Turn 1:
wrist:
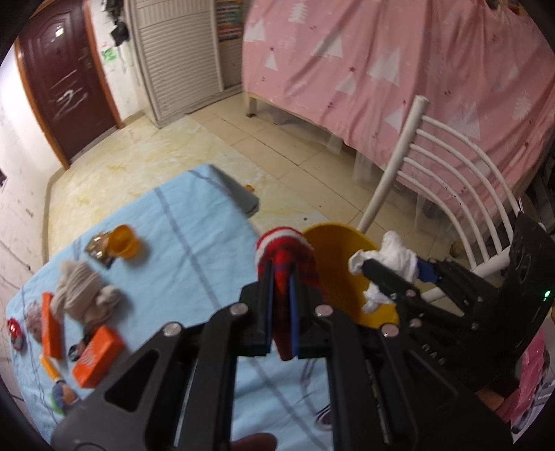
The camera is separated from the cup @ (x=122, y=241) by 20.6 centimetres.
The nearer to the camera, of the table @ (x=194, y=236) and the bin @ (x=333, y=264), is the table.
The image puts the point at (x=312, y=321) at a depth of 7.5 centimetres.
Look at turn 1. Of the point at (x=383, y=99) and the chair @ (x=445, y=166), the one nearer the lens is the chair @ (x=445, y=166).
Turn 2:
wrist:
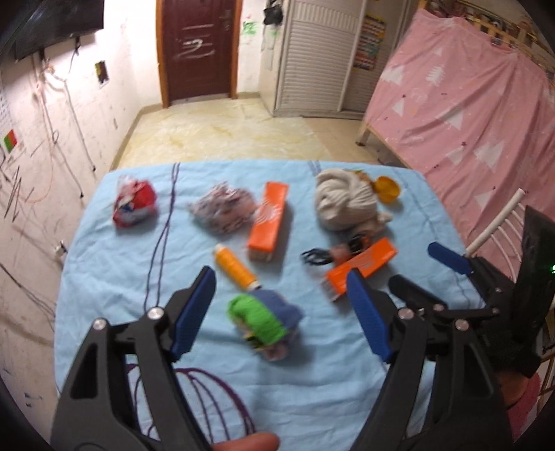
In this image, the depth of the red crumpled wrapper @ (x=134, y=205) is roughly 20.0 centimetres.
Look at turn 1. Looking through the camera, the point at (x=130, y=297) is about 18.1 centimetres away.
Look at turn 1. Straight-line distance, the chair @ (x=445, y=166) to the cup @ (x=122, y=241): 54.5 centimetres.
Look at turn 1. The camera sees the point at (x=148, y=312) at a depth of 17.5 centimetres.
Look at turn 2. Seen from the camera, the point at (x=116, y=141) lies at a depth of 131.9 centimetres.
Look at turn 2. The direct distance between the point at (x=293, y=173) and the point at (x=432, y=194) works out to 27.1 centimetres.
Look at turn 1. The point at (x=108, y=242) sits 19.2 centimetres from the camera.
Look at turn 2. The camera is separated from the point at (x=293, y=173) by 29.9 centimetres.
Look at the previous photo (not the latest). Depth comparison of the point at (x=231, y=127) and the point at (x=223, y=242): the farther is the point at (x=231, y=127).
